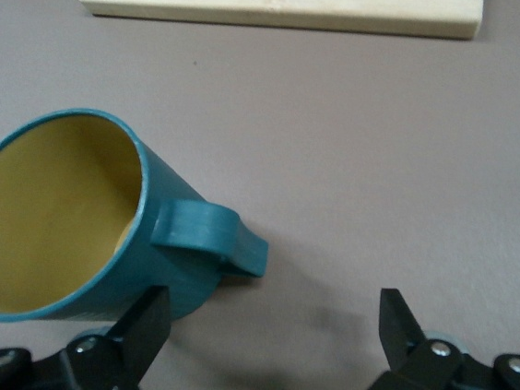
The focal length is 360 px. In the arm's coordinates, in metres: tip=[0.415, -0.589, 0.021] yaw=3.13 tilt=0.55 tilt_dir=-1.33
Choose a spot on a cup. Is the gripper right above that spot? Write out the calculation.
Cup: at (101, 223)
Going straight down, the gripper lands at: (287, 312)
Gap right in the image ≈ -0.098 m
Gap up in the image ≈ 0.046 m
Image right, in the arm's axes = (cos(yaw), sin(yaw)) = (cos(3.13), sin(3.13)) = (-1.000, 0.012)
Image up, in the arm's axes = (-sin(yaw), cos(yaw)) = (-0.012, -1.000)
Move = gap right × image right + gap up × image up = -0.098 × (-1.000, 0.012) + 0.046 × (-0.012, -1.000) = (0.097, -0.047) m
Target = tip + move = (0.415, -0.589) + (0.097, -0.047) = (0.512, -0.636) m
Distance to move = √(0.097² + (-0.047)²) = 0.108 m
Lined up (within 0.02 m)? 0.108 ≥ 0.02, so no
